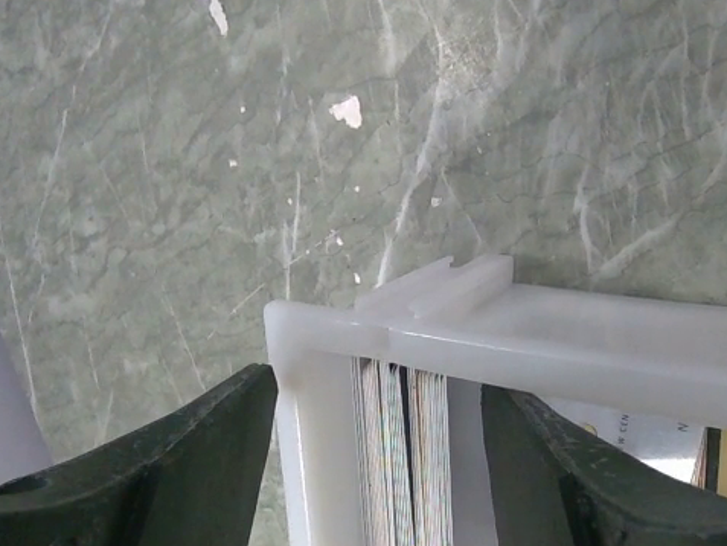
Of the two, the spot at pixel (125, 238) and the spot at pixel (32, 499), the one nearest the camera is the spot at pixel (32, 499).
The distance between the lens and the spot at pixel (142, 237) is thirty-one centimetres.
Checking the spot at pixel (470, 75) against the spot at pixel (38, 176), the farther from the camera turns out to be the spot at pixel (38, 176).
